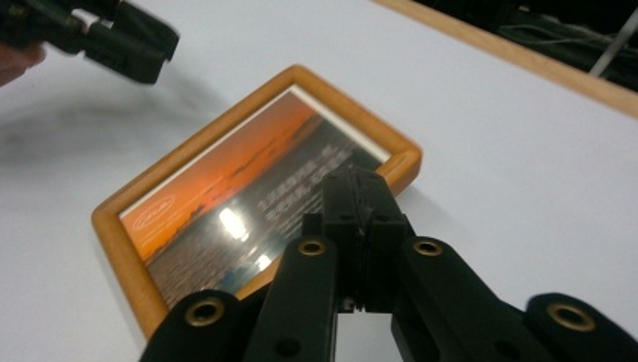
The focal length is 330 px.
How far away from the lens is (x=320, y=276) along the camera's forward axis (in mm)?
62

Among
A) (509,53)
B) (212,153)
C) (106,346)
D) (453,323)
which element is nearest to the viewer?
(453,323)

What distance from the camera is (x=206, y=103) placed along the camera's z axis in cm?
30.4

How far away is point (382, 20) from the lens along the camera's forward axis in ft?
1.40

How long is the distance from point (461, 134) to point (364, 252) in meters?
0.24

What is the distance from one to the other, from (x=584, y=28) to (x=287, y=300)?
2211 mm

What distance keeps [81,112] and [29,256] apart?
0.14 m

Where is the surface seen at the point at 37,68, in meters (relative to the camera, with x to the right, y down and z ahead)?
(-0.289, -0.115, 0.334)

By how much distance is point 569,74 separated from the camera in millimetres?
379

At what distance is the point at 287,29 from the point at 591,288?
382 mm

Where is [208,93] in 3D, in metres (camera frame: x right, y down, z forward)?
(-0.106, -0.084, 0.314)

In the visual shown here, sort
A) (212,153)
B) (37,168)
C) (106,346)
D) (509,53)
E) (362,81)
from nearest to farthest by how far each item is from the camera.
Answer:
(106,346) → (212,153) → (37,168) → (362,81) → (509,53)

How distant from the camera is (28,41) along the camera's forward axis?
174 millimetres

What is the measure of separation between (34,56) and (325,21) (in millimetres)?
305

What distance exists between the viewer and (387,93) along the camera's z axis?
321 millimetres

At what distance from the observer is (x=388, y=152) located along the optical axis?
0.19 meters

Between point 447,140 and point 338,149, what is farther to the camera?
point 447,140

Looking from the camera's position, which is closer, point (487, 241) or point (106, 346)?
point (106, 346)

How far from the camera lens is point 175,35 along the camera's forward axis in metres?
0.23

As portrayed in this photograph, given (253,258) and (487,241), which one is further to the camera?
(487,241)

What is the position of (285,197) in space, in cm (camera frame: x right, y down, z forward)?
(-1.9, 0.9, 18.7)

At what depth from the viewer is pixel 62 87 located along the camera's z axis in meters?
0.32

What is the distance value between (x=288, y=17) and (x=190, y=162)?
0.29 m
